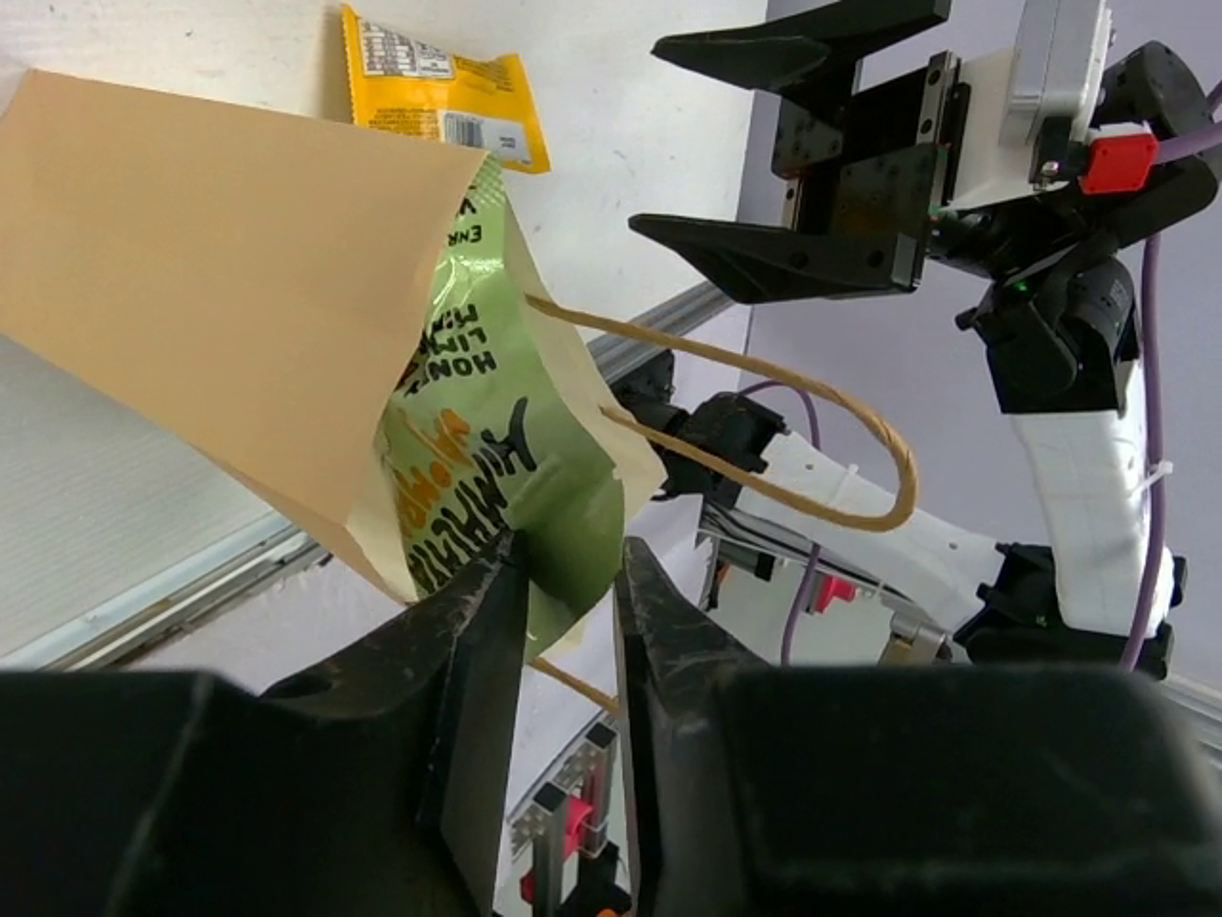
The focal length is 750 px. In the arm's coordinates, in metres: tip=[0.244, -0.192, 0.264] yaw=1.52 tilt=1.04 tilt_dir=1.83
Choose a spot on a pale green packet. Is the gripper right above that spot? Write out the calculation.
Pale green packet: at (485, 453)
Going straight down, the gripper lands at: (561, 546)
Gap right in the picture ≈ 0.002 m
Gap up in the picture ≈ 0.014 m
Picture right, in the arm's axes = (cos(yaw), sin(yaw)) = (cos(1.52), sin(1.52)) = (0.051, 0.999)
Picture up, in the arm's axes = (-sin(yaw), cos(yaw)) = (-0.999, 0.051)
Move = gap right × picture right + gap up × picture up = 0.002 × (0.051, 0.999) + 0.014 × (-0.999, 0.051) = (-0.014, 0.003) m
Target = tip + move = (0.244, -0.192) + (-0.014, 0.003) = (0.230, -0.189) m
Length of the move = √((-0.014)² + 0.003²) = 0.014 m
Lined up (within 0.02 m)? 0.014 < 0.02, so yes
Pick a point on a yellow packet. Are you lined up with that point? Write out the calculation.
Yellow packet: at (417, 90)
Going straight down, the gripper lands at: (561, 546)
Gap right in the picture ≈ 0.190 m (as if seen from straight overhead; perspective puts the point's pixel left of the landing spot)
Gap up in the picture ≈ 0.042 m
Picture right, in the arm's axes = (cos(yaw), sin(yaw)) = (cos(1.52), sin(1.52)) = (0.051, 0.999)
Picture up, in the arm's axes = (-sin(yaw), cos(yaw)) = (-0.999, 0.051)
Move = gap right × picture right + gap up × picture up = 0.190 × (0.051, 0.999) + 0.042 × (-0.999, 0.051) = (-0.032, 0.192) m
Target = tip + move = (0.244, -0.192) + (-0.032, 0.192) = (0.212, 0.000) m
Length of the move = √((-0.032)² + 0.192²) = 0.195 m
Lined up (within 0.02 m)? 0.195 ≥ 0.02, so no
